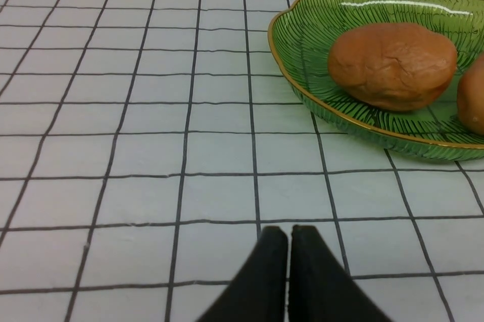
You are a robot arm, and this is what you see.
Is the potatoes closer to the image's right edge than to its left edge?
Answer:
yes
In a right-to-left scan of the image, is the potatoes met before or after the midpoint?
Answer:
before
